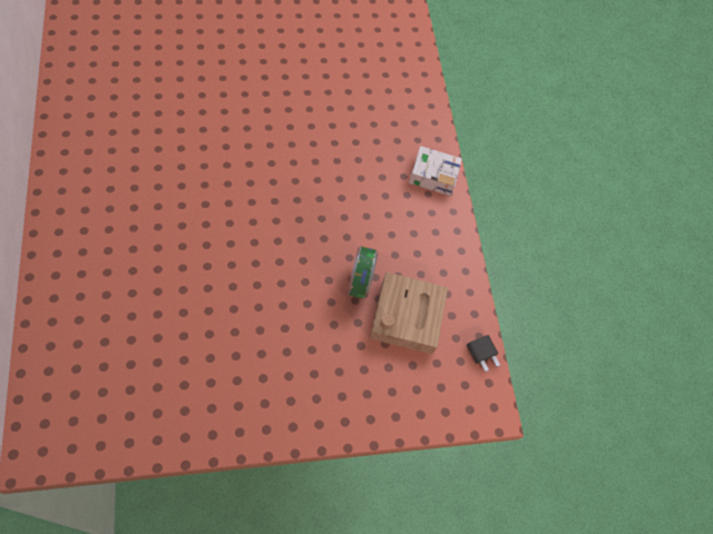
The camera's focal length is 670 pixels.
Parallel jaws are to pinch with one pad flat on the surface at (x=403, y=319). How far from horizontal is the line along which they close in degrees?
90
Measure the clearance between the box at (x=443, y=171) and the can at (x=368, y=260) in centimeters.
18.4
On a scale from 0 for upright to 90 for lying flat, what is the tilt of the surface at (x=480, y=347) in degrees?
89
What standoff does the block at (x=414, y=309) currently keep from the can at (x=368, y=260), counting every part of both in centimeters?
2.0
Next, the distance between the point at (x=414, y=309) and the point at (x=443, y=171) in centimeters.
28.4
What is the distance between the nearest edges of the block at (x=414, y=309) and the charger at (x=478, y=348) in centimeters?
5.1
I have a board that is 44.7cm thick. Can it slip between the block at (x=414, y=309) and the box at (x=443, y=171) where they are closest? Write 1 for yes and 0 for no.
0
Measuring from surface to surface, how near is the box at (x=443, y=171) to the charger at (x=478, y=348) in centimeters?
28.1
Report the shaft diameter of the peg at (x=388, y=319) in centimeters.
2.0
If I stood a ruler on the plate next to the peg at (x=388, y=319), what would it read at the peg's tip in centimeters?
2.0
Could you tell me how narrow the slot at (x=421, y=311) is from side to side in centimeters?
1.8
